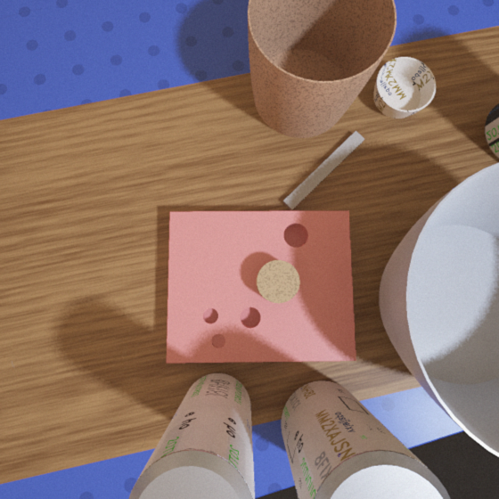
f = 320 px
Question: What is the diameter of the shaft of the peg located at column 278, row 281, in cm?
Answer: approximately 3 cm

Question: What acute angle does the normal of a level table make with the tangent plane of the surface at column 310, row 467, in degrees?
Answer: approximately 0 deg

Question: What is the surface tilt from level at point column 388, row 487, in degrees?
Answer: approximately 0 deg

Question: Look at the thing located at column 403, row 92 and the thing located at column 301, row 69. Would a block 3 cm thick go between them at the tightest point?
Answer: no

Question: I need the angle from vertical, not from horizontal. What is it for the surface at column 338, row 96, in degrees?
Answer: approximately 2 deg

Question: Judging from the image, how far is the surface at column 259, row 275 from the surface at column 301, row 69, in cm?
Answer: approximately 20 cm

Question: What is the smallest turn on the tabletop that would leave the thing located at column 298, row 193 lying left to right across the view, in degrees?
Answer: approximately 44 deg

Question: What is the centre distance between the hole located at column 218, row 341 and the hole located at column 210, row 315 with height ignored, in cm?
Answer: approximately 2 cm

